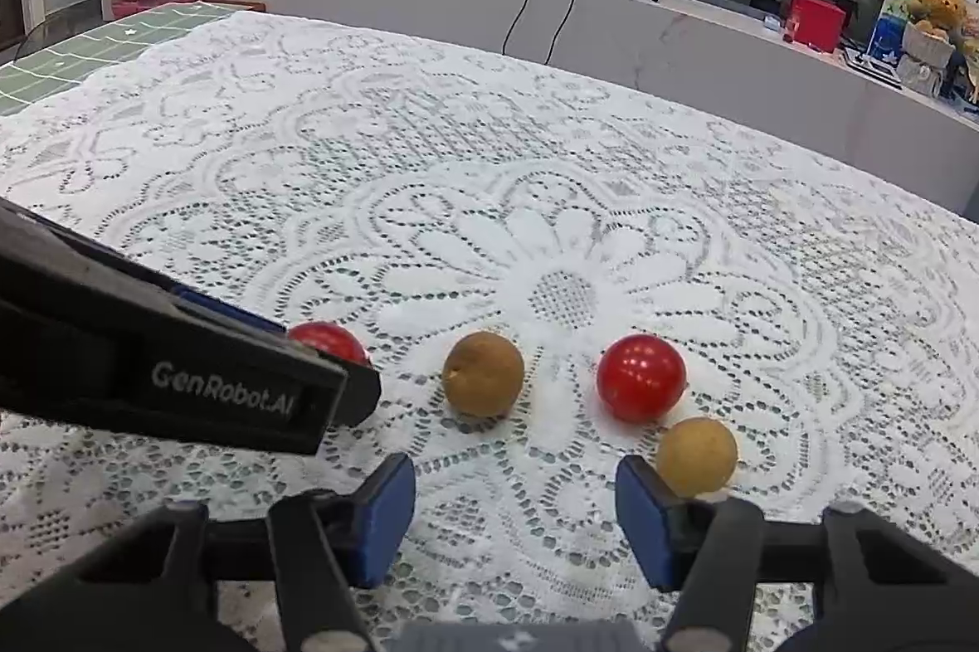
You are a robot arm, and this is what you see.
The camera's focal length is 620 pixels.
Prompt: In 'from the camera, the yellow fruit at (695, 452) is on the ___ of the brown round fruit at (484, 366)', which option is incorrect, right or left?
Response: left

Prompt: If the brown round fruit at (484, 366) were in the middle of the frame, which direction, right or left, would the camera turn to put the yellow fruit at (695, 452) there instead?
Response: right

